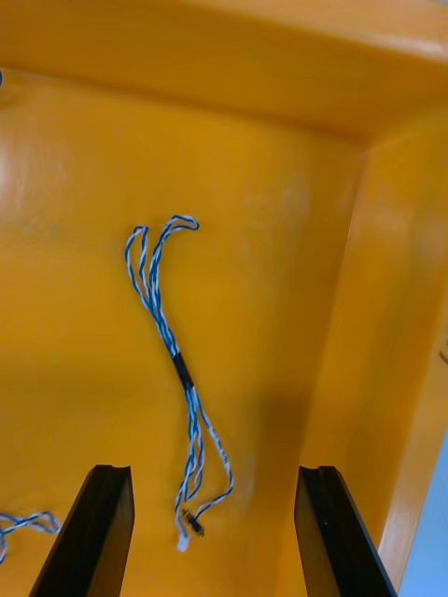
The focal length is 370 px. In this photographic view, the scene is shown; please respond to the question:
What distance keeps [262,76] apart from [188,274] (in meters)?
0.08

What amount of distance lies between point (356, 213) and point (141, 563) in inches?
8.41

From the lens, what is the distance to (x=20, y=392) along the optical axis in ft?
0.56

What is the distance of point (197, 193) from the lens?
0.16 m

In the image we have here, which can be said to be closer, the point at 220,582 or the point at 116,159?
the point at 116,159

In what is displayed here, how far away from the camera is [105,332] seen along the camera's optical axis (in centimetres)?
17.0

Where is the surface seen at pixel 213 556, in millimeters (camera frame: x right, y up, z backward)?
(-2, -143, -202)

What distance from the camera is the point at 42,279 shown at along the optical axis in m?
0.16

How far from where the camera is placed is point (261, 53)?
0.11m

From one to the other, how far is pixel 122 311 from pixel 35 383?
5.3 cm

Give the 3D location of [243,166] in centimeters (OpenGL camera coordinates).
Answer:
(1.2, 5.9, -16.4)

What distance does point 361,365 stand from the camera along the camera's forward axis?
165 millimetres

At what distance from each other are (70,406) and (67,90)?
5.47 inches

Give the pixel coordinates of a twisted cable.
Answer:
(182, 368)

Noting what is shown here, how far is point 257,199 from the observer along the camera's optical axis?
0.550ft

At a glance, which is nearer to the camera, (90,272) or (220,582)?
(90,272)

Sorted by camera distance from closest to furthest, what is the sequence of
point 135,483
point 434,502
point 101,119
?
point 101,119 < point 135,483 < point 434,502

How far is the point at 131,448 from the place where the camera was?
0.18 metres
